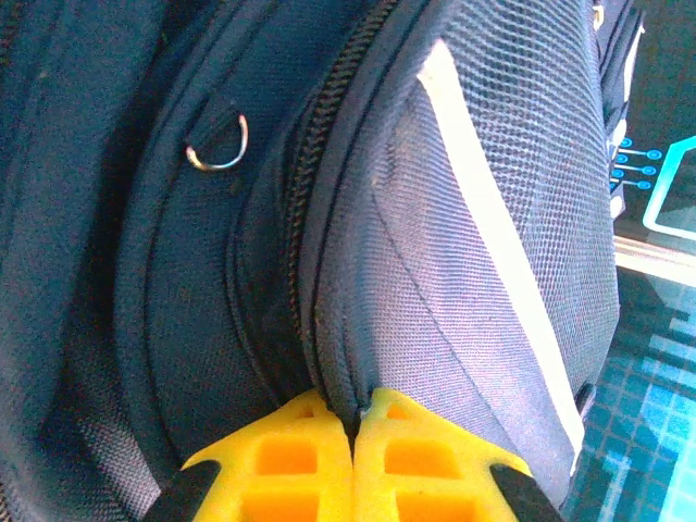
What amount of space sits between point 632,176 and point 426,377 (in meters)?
0.705

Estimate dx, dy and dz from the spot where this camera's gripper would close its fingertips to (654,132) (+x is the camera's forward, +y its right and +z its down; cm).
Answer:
(46.6, 40.8, -20.6)

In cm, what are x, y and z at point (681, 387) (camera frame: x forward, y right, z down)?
(69.1, 55.0, 21.0)

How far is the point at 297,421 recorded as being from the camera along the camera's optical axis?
0.248 feet

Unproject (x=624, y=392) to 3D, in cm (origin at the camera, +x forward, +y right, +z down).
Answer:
(71.9, 47.5, 22.6)

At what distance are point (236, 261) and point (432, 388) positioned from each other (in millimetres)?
58

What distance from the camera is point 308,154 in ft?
0.242

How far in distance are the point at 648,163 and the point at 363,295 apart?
700 millimetres

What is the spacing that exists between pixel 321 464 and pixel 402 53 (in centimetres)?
6.8

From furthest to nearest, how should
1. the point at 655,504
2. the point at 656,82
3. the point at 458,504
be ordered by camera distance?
the point at 655,504
the point at 656,82
the point at 458,504

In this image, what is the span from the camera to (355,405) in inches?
3.15

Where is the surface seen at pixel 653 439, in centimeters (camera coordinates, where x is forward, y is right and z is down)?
(67.8, 49.4, 29.0)

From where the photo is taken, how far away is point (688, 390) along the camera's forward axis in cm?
68.5

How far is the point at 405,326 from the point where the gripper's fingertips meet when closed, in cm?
2.3

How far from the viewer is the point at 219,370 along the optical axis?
0.290ft

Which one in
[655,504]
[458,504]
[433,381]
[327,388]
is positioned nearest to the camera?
[458,504]

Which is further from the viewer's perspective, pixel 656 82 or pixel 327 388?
pixel 656 82

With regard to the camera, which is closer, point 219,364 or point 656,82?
point 219,364

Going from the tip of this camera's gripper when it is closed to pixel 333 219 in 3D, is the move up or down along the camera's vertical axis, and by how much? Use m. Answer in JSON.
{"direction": "up", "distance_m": 0.041}

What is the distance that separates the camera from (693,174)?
0.588 m

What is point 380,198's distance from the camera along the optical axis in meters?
0.080

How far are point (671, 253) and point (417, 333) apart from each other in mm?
871

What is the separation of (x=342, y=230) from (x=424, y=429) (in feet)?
0.122

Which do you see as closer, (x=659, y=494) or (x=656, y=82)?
(x=656, y=82)

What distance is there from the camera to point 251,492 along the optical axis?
0.057 metres

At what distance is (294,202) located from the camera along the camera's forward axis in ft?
0.246

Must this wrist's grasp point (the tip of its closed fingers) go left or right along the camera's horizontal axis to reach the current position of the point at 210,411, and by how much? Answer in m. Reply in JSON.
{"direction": "left", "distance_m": 0.031}
